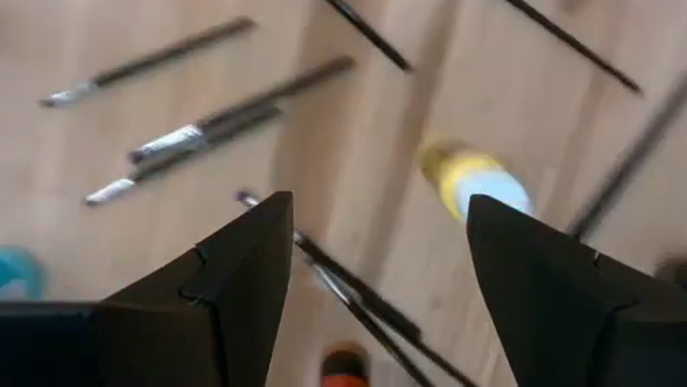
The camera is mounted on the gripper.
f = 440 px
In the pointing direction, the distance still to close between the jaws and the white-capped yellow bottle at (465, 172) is 8 centimetres.
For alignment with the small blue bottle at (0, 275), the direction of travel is left.
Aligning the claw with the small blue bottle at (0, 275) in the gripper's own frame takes 22 centimetres to the left and 11 centimetres down.
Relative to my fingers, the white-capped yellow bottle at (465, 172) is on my right.
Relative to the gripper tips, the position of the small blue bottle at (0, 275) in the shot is lower.
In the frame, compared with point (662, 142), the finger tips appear lower.
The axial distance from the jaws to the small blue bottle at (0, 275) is 12 centimetres.
